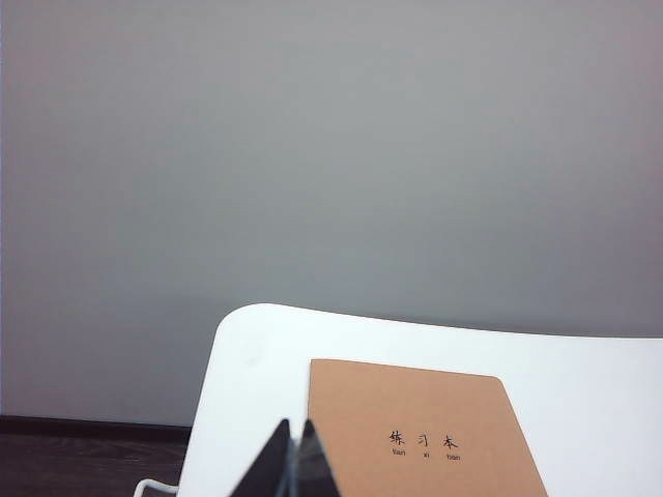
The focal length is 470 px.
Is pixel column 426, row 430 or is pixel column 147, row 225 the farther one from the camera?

Pixel column 147, row 225.

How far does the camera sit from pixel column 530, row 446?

About 15.1 in.

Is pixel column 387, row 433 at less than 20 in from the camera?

Yep.

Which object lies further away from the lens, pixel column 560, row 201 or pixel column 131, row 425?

Pixel column 131, row 425.

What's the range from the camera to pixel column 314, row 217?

About 31.7 in.

